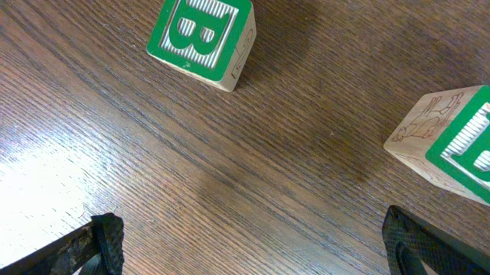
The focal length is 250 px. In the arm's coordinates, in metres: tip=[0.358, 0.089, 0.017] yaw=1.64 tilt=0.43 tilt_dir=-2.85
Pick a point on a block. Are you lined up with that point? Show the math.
Block: pixel (204, 33)
Spot straight below the gripper: (249, 204)
Error right in the picture ≈ -0.015 m
Error up in the picture ≈ 0.072 m
Picture right, in the arm's axes = (cos(yaw), sin(yaw)) = (cos(1.64), sin(1.64)) = (-0.069, 0.998)
Picture up, in the arm's axes = (-sin(yaw), cos(yaw)) = (-0.998, -0.069)
Move = error right × picture right + error up × picture up = -0.015 × (-0.069, 0.998) + 0.072 × (-0.998, -0.069) = (-0.071, -0.020) m
Goal = tip + move = (0.358, 0.089) + (-0.071, -0.020) = (0.287, 0.069) m
Length of the move = √((-0.071)² + (-0.020)²) = 0.074 m
Lined up (within 0.02 m)? 0.074 ≥ 0.02, so no
